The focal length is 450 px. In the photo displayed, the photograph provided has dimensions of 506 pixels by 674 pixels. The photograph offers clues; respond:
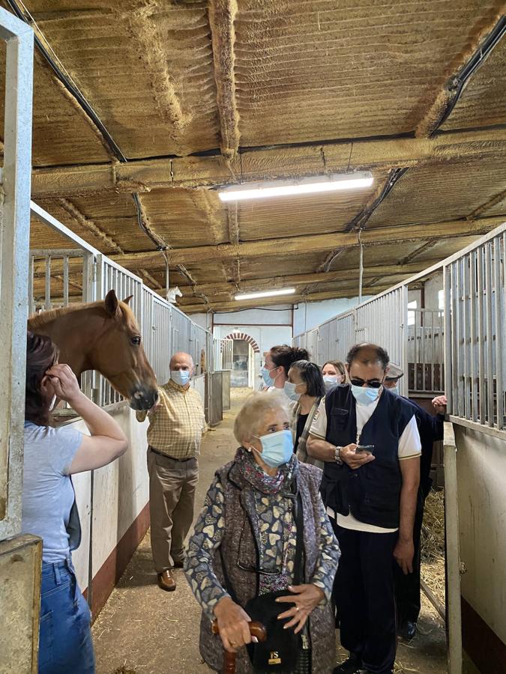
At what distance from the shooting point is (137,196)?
4441mm

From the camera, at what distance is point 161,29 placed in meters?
2.27

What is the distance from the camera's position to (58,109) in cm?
294

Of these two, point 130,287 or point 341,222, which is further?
point 341,222

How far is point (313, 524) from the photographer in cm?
145

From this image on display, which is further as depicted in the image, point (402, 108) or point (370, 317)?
point (370, 317)

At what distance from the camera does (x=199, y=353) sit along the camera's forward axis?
29.9 ft

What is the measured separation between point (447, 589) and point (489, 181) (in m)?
4.62

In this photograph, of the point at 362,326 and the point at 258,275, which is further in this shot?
the point at 258,275

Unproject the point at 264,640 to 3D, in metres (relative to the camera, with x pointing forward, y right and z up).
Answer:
(1.26, 0.03, -0.85)

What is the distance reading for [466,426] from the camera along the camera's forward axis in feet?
7.92

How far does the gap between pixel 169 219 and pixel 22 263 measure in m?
4.70

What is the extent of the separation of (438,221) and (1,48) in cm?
603

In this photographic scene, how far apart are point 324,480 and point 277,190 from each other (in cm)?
281

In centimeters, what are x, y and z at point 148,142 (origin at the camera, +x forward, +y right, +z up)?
(349, -81, 151)

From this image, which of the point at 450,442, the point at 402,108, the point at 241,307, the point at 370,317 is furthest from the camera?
the point at 241,307

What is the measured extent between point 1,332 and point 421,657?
258cm

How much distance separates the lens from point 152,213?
5.05 meters

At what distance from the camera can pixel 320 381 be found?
2.83 metres

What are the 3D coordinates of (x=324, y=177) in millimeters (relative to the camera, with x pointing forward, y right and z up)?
(3979, 629, 1408)

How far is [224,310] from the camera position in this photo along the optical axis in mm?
15641

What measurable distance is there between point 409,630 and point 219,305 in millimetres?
12372

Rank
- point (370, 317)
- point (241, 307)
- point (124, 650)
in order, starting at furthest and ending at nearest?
point (241, 307) → point (370, 317) → point (124, 650)
